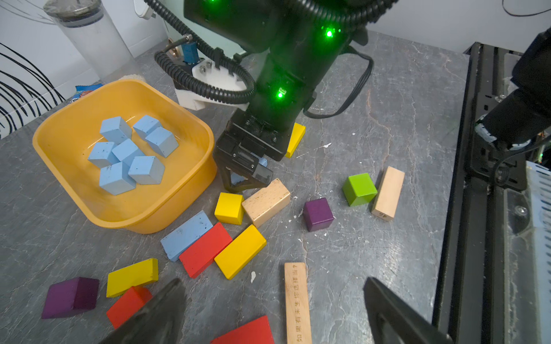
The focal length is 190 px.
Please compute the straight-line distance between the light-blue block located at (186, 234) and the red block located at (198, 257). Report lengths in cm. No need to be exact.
I'd say 3 centimetres.

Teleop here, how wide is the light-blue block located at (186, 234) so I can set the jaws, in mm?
Approximately 28 millimetres.

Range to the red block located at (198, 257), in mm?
Somewhere near 230 millimetres.

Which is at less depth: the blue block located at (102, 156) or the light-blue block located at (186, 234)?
The nearer one is the light-blue block.

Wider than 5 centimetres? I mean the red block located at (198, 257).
No.

